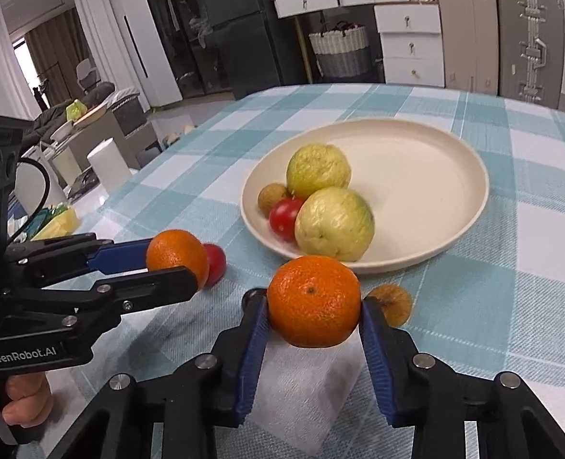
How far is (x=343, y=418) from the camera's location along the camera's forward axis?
0.414 feet

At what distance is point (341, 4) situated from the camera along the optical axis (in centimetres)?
133.1

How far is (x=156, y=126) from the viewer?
8.770 feet

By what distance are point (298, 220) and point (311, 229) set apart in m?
0.015

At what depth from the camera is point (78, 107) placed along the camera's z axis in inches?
43.79

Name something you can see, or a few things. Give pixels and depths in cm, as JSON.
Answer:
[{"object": "white tissue", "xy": [300, 392], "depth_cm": 14.4}, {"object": "plate", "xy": [458, 191], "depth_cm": 21.1}]

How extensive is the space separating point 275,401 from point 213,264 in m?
0.103

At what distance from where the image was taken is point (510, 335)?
12.4 cm

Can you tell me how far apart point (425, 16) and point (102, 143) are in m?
1.589

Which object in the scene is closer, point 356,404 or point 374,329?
point 374,329

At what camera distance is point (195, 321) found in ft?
0.655

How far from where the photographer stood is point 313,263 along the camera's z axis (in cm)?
11.3

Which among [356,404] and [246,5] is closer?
[356,404]

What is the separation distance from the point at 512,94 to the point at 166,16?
2.907 m

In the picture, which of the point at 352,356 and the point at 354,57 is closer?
the point at 352,356

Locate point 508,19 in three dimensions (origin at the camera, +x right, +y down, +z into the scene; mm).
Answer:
(1054, -1050, 828)

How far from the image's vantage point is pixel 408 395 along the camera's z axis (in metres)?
0.059

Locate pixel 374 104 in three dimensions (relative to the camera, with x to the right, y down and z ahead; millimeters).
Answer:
(136, -192, 406)
